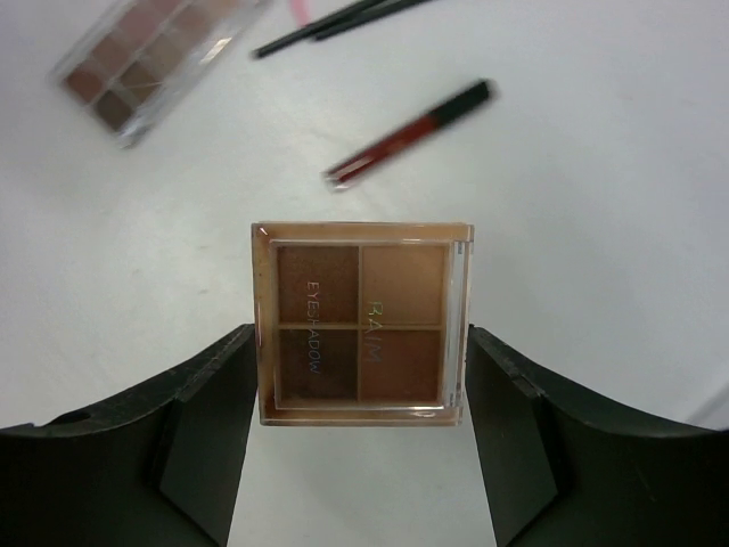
I want to know how far the small four-pan palette @ (361, 323) is from the point at (325, 99). Roughly is fine. Don't use digits.
Answer:
one hundred sixty-one millimetres
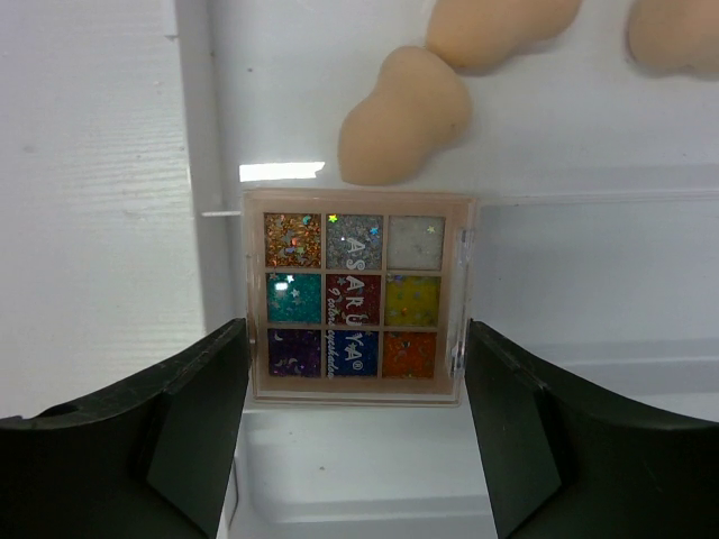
I want to know how far the point at (394, 28) is from the point at (343, 510). Roughly is fine. Don't use digits.
Answer:
two hundred twenty-five millimetres
